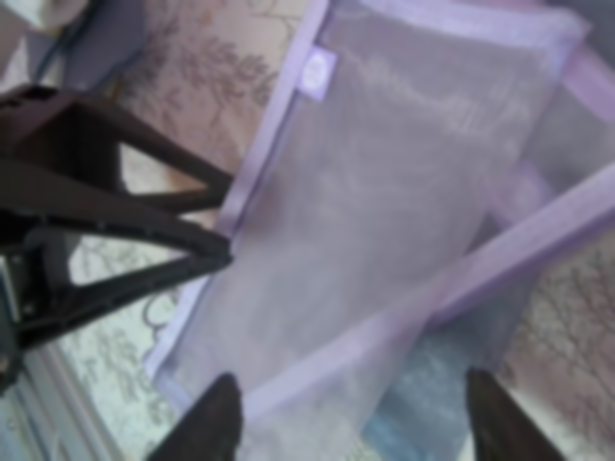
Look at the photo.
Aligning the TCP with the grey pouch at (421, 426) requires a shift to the right.
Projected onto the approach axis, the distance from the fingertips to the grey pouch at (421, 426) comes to 1.1 inches.
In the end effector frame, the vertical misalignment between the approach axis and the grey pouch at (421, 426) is 2.2 inches down.
